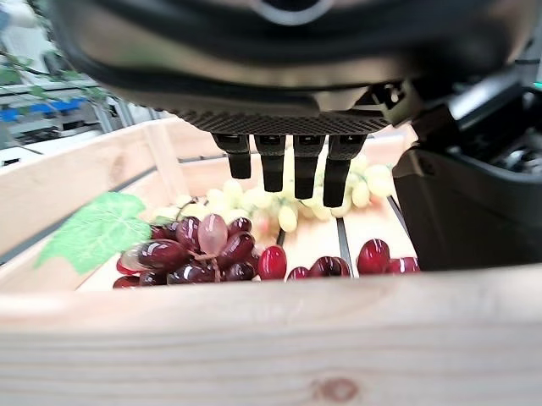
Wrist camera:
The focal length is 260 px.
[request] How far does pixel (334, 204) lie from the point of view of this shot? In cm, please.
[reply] Approx. 16.6 cm.
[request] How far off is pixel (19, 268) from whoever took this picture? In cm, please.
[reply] Approx. 21.1 cm.
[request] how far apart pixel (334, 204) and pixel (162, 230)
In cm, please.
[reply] Approx. 14.5 cm.
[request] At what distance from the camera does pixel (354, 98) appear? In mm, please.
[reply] Approx. 58 mm.
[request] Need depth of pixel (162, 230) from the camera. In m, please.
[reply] Approx. 0.216 m.
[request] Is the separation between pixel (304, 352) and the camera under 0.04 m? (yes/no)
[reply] No.
